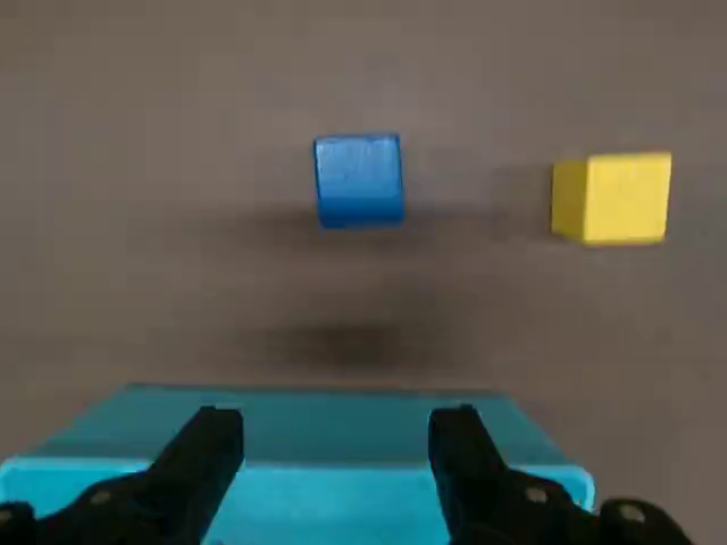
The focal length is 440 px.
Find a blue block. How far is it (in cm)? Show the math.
Pixel: (358, 178)
Opposite edges: (356, 135), (362, 227)
Size in pixels = √((362 − 356)² + (227 − 135)²) = 92 px
Physical size ≈ 5.1 cm
Distance = focal length × physical size / size in pixels = 440 × 5.1 / 92 = 24.4 cm
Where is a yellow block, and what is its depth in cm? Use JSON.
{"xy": [611, 198], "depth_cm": 25.4}
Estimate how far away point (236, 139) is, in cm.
28.9
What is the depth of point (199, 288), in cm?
31.0
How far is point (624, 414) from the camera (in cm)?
33.9
